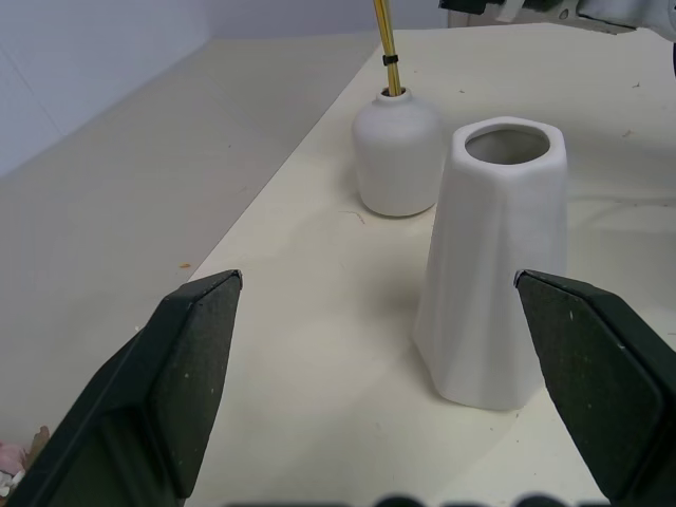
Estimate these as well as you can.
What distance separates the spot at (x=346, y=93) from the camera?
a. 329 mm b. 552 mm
b
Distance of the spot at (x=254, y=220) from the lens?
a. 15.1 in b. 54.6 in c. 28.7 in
a
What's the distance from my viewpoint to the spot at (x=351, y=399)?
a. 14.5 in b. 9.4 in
b
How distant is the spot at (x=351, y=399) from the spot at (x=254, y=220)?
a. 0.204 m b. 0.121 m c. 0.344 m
a
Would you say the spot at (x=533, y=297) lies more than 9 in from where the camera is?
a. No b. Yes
a
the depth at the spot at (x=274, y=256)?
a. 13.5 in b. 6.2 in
a
